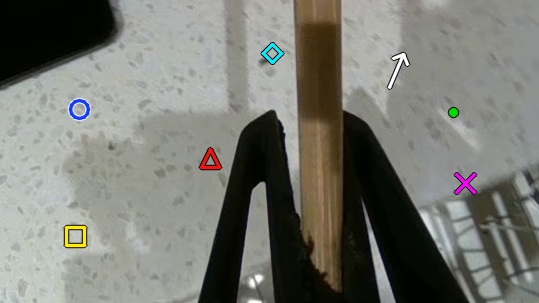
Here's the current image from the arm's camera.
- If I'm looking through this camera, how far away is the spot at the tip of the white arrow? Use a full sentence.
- Along the camera's viewing axis, the spot at the tip of the white arrow is 0.212 meters out.
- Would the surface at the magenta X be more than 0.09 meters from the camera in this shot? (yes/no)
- yes
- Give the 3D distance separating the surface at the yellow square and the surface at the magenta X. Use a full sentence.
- The distance of the surface at the yellow square from the surface at the magenta X is about 0.140 meters.
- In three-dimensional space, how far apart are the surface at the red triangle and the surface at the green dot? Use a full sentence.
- The estimated distance from the surface at the green dot to the surface at the red triangle is 0.086 meters.
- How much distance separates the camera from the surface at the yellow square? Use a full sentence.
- The distance from the camera to the surface at the yellow square comes out to 0.218 meters.
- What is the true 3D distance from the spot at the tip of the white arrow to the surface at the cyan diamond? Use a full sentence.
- A straight line from the spot at the tip of the white arrow to the surface at the cyan diamond would be 0.047 meters long.
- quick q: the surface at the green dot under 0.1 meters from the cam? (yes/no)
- no
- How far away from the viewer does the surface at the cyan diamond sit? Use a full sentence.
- The surface at the cyan diamond is at a depth of 0.219 meters.
